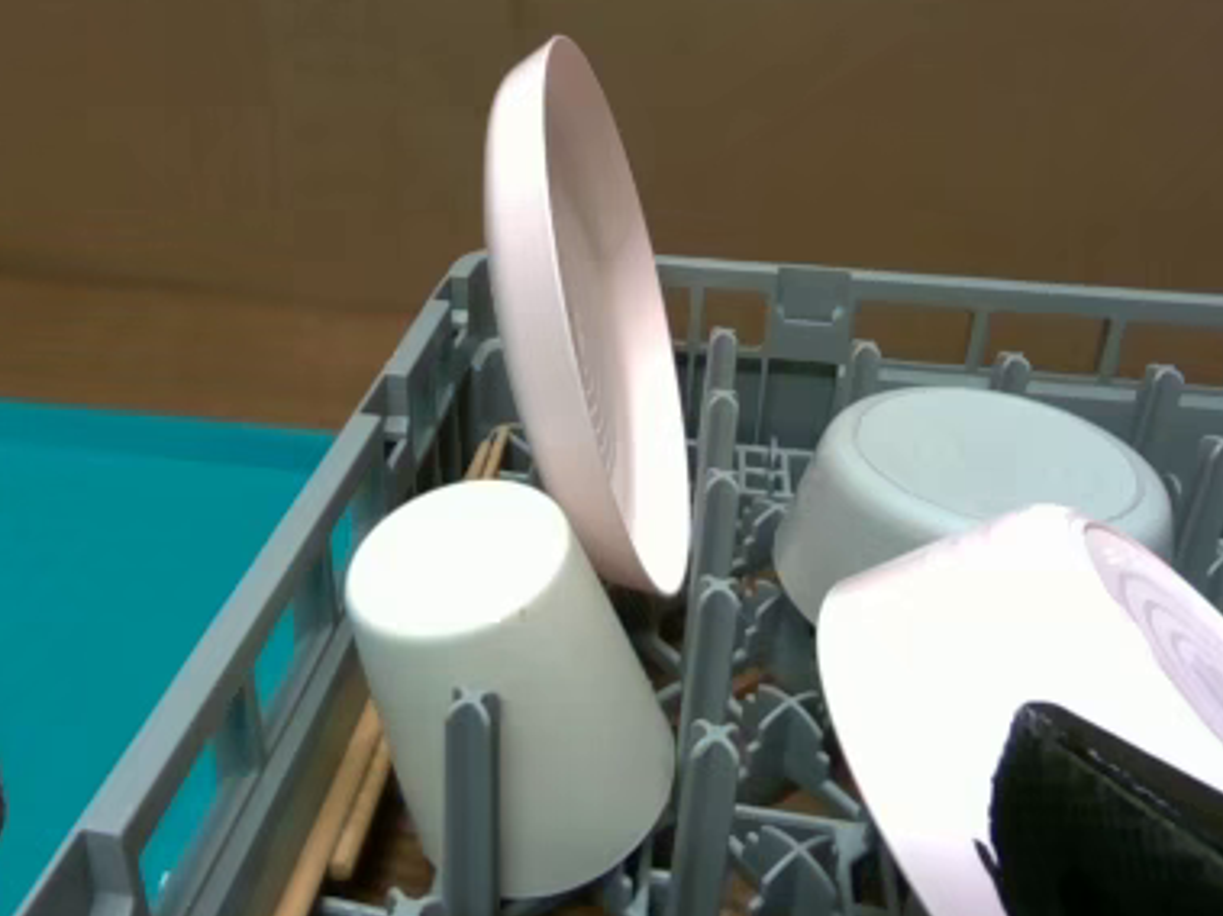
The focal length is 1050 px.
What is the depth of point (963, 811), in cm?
16.3
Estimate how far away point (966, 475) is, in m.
0.301
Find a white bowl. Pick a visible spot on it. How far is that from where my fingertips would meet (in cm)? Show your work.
Where the fingertips would meet: at (488, 758), depth ≈ 9.5 cm
White bowl: at (940, 456), depth ≈ 31.0 cm
Ahead = object depth - fingertip depth = 31.0 - 9.5 = 21.5 cm
Right of the fingertips ≈ 13.4 cm
Down from the fingertips ≈ -1.0 cm
Total distance = √(ahead² + right² + down²) = √(21.5² + 13.4² + (-1.0)²) = 25.4 cm
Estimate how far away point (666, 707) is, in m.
0.332
